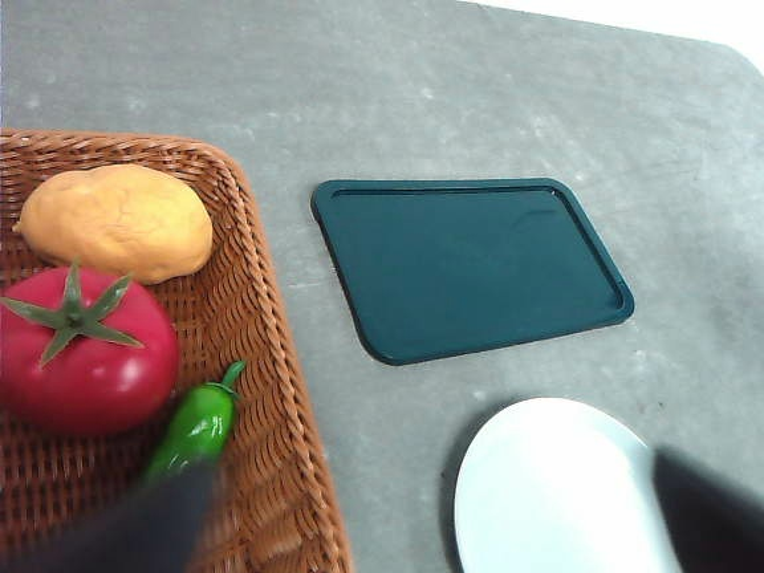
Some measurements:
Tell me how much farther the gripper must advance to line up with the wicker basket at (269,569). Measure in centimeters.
13.0 cm
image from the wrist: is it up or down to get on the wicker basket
Down
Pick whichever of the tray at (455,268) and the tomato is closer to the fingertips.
The tomato
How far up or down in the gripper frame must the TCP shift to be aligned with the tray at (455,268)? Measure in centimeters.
6.1 cm down
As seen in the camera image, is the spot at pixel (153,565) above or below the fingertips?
Below
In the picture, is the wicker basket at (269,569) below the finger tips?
Yes
